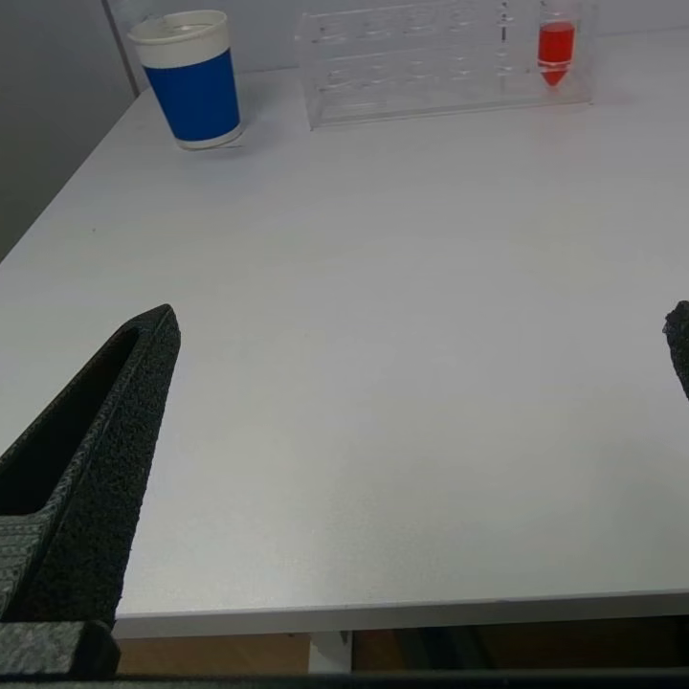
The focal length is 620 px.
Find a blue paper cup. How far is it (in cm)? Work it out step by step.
Location: (180, 41)
Opposite edges: (152, 86), (233, 74)
Span in pixels = √((233 − 152)² + (86 − 74)²) = 82 px
Actual span ≈ 6.4 cm
Distance = focal length × actual span ÷ span in pixels = 620 × 6.4 ÷ 82 = 48.4 cm
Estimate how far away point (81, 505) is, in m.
0.079
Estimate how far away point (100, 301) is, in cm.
36.9
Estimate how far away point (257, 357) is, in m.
0.316
